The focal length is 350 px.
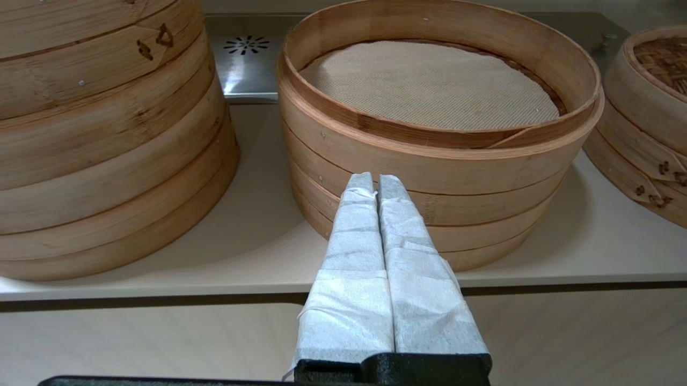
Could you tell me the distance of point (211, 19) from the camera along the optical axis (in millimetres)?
654

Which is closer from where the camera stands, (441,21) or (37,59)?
(37,59)

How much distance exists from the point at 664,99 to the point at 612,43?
1.208 feet

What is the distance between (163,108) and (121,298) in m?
0.183

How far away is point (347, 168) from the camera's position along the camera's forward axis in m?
0.251

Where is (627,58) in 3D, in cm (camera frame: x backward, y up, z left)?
(-35.6, 14.3, -29.2)

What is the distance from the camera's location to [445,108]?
0.308 meters

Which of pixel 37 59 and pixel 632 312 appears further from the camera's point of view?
pixel 632 312

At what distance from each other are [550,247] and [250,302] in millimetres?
280

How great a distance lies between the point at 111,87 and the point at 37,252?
15.4 centimetres

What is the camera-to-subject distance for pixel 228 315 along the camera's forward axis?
0.333 metres

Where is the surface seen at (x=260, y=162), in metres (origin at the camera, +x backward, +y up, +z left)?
(-0.401, 0.041, 0.097)

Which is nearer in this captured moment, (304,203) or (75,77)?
(75,77)

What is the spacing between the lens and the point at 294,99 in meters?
0.258

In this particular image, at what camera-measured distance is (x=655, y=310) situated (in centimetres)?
33.9

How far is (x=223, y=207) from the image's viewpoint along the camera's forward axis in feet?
1.177

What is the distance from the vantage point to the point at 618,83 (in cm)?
35.9
